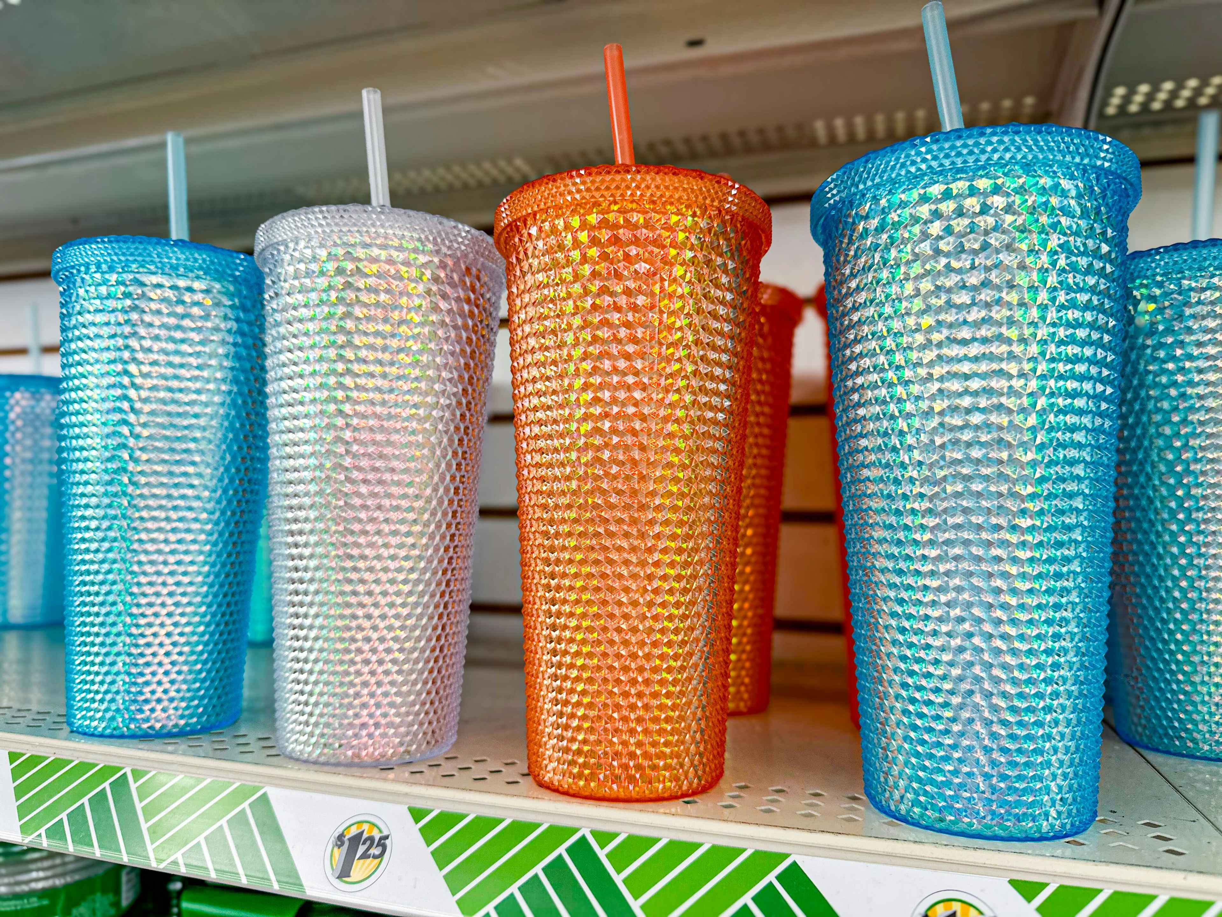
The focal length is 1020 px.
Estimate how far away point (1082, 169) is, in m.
0.299
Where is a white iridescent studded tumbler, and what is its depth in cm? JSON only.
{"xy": [373, 473], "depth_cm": 36.3}
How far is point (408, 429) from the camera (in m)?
0.366
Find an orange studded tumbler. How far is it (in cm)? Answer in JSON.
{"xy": [628, 464], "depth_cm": 32.5}
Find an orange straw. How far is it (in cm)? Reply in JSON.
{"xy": [618, 104], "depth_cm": 35.6}
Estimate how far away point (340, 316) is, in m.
0.362
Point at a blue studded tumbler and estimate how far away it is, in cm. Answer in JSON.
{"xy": [978, 462], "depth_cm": 29.6}
